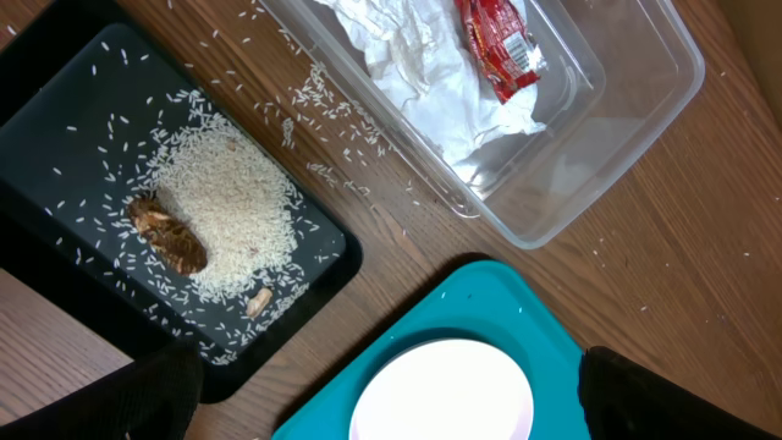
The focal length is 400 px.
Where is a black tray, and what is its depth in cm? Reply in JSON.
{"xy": [58, 98], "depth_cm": 28.1}
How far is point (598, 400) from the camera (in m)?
0.09
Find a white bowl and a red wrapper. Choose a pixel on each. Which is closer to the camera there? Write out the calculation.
White bowl: at (449, 392), depth ≈ 39.3 cm
Red wrapper: at (504, 48), depth ≈ 31.4 cm
Comparison: 31.4 < 39.3
Answer: red wrapper
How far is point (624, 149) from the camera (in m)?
0.27
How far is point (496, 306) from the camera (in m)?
0.39
